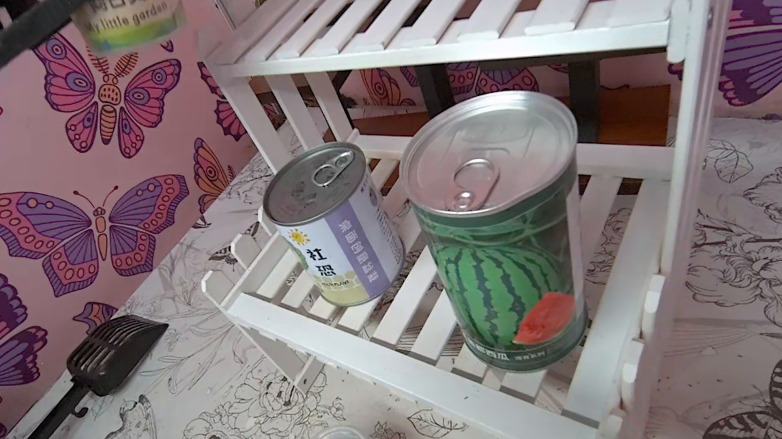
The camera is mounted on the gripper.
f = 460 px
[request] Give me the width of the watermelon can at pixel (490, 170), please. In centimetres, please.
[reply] About 6.5 cm
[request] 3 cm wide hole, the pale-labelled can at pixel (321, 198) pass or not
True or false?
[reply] False
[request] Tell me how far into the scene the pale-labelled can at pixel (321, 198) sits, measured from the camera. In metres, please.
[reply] About 0.293 m
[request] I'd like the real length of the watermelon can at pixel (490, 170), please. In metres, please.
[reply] About 0.133 m
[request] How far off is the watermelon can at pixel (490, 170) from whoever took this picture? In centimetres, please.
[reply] About 19.4 cm
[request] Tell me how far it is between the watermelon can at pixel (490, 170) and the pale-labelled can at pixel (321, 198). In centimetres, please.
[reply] About 12.8 cm
